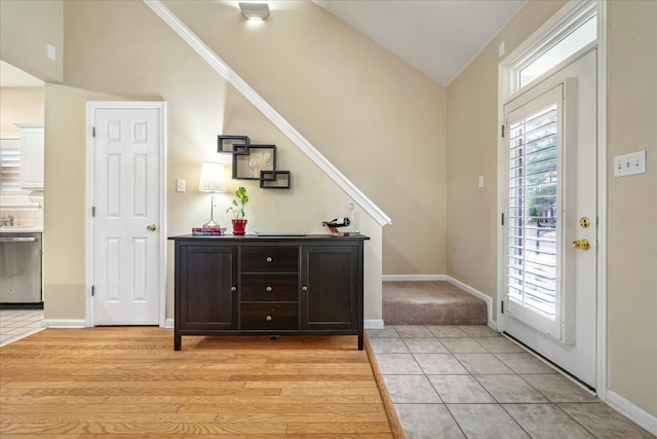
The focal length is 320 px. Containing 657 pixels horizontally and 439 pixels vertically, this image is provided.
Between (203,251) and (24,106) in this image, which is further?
(24,106)

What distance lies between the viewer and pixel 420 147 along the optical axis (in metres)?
4.13

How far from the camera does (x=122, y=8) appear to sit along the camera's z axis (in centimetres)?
306

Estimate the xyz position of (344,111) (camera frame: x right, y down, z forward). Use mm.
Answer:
(202, -1370, 4086)

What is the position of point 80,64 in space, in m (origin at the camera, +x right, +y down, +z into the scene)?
(-2.38, -1.49, 3.08)

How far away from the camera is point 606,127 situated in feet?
5.98

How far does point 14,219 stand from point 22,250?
2.90 feet

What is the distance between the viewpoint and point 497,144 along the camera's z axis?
292 cm

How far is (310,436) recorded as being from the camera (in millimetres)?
1591

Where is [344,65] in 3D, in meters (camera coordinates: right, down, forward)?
(0.20, -1.95, 4.07)

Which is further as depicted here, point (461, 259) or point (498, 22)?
point (461, 259)

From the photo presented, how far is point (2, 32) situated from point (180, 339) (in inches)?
111

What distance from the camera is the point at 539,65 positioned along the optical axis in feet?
8.16

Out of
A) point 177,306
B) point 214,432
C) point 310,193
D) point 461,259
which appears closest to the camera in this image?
point 214,432

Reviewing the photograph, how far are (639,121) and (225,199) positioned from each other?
2.92m

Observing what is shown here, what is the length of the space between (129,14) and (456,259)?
4.26 meters

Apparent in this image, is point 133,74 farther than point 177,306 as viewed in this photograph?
Yes

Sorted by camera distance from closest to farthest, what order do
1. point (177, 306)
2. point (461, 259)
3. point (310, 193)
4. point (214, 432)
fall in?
point (214, 432) → point (177, 306) → point (310, 193) → point (461, 259)

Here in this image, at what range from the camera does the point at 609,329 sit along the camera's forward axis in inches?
71.0

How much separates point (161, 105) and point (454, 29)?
292 cm

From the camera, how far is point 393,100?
13.4ft

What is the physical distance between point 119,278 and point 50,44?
225 cm

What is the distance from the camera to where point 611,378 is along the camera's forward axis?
5.88 ft
